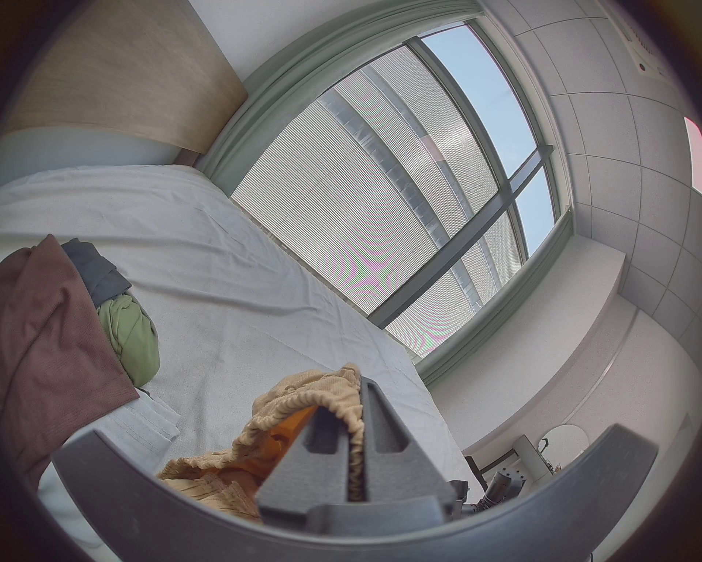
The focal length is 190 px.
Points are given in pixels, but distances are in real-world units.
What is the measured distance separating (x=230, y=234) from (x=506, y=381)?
7.766ft

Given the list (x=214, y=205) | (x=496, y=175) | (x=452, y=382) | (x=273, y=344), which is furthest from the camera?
(x=452, y=382)

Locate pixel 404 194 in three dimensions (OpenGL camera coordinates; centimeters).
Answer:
(37.1, 59.2, -120.9)

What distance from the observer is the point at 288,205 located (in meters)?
1.066

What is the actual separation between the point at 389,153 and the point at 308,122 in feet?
1.749

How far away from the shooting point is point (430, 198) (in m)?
1.258

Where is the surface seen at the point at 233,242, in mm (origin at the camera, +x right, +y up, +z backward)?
(-436, 145, -631)

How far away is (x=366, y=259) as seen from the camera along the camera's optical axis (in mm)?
1350

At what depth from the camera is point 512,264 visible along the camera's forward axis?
1.664m

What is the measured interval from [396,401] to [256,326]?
0.649 metres

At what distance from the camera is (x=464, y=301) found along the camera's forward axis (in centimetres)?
162.7

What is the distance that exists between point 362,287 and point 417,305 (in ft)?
1.604

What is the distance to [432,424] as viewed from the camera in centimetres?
78.3

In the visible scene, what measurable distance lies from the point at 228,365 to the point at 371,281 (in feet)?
3.984

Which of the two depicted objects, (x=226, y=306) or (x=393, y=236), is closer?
(x=226, y=306)

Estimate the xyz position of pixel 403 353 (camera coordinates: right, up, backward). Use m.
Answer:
(0.421, -0.577, -1.424)

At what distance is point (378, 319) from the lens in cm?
149.5

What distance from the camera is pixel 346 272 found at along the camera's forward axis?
4.440 feet

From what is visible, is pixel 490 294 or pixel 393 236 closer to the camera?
pixel 393 236

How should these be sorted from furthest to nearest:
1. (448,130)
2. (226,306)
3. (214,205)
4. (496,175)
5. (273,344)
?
1. (496,175)
2. (448,130)
3. (214,205)
4. (273,344)
5. (226,306)

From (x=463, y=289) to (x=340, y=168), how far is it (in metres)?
1.421

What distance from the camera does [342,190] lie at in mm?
1107

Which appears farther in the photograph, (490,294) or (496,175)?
(490,294)
